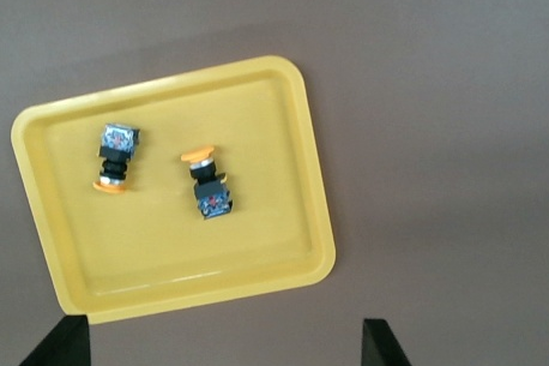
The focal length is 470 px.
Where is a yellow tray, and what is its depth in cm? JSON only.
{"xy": [259, 231], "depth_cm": 56.0}
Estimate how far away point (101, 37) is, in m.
0.527
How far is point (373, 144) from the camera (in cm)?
53.8
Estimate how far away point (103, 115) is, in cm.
54.0
